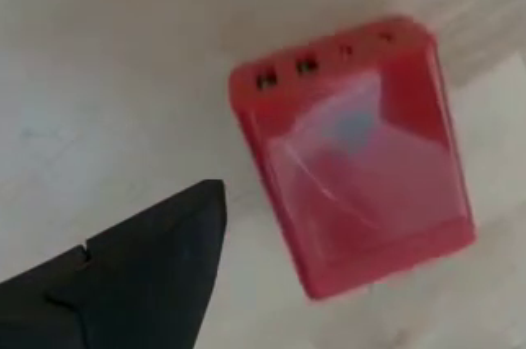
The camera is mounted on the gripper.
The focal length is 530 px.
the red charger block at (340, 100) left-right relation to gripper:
left
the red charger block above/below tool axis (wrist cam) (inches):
up: 0.8
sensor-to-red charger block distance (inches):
4.2
